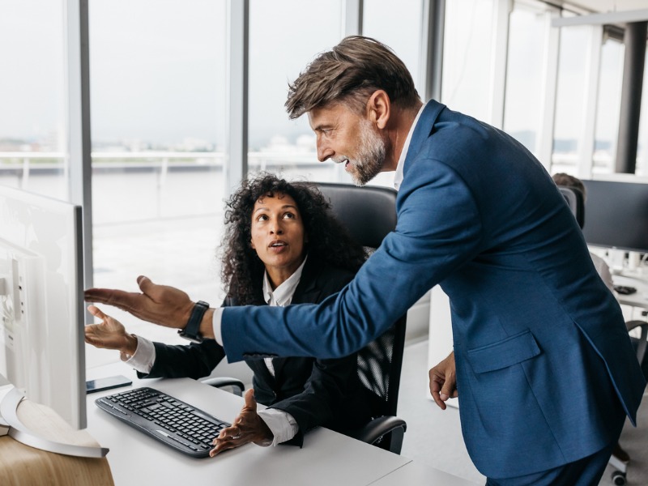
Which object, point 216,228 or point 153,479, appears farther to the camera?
point 216,228

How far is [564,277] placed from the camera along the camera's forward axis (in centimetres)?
120

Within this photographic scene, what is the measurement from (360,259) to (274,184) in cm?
36

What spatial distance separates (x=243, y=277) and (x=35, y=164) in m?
1.79

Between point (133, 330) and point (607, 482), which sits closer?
point (607, 482)

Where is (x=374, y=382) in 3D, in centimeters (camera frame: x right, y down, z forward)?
(15, 41, 186)

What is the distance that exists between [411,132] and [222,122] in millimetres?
2147

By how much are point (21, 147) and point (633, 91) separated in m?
6.43

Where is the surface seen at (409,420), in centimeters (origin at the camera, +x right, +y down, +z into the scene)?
(45, 93, 331)

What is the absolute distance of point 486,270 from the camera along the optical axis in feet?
3.98

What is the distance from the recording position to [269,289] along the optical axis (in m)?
1.92

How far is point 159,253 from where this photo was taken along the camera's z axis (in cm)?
505

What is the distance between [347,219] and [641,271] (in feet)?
9.03

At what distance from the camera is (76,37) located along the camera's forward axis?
240 centimetres

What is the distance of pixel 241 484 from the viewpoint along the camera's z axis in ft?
4.04

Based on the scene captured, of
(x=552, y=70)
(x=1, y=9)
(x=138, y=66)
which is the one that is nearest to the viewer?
(x=1, y=9)

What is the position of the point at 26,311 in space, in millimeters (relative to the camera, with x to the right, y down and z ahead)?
(-505, 116, 1068)

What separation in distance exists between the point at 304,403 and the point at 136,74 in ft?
6.62

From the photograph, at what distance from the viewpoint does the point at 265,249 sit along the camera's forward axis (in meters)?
1.85

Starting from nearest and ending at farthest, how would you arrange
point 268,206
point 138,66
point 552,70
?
point 268,206 < point 138,66 < point 552,70

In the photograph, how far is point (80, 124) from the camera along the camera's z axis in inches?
96.0

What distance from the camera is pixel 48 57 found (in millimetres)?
2455

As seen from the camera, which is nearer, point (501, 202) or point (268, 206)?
point (501, 202)
